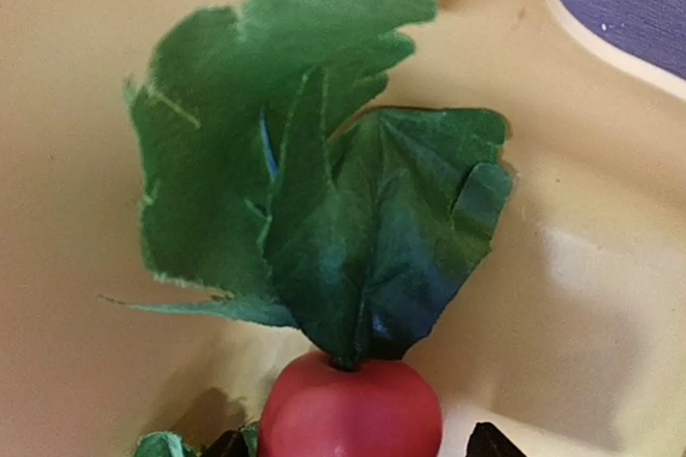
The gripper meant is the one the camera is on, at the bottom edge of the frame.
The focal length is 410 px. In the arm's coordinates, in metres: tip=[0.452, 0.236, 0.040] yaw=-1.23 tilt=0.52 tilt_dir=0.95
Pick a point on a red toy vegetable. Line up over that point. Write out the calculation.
Red toy vegetable: at (347, 444)
Going straight down, the gripper lands at: (356, 449)
Offset right in the image: about 0.006 m, after correcting for the viewing angle (in raw pixels, the point is left of the landing spot)
Offset up in the image: about 0.015 m
Image right, in the arm's axes = (cos(yaw), sin(yaw)) = (cos(-1.23), sin(-1.23)) = (0.334, -0.942)
Image up, in the arm's axes = (-sin(yaw), cos(yaw)) = (0.942, 0.334)
Move = offset right * image right + offset up * image up = 0.006 * (0.334, -0.942) + 0.015 * (0.942, 0.334) = (0.016, -0.001) m
New position = tip + move = (0.452, 0.236) + (0.016, -0.001) = (0.468, 0.235) m
Length of the move = sqrt(0.016^2 + (-0.001)^2) = 0.016 m
Lined up before the move (within 0.02 m)? 0.016 < 0.02, so yes
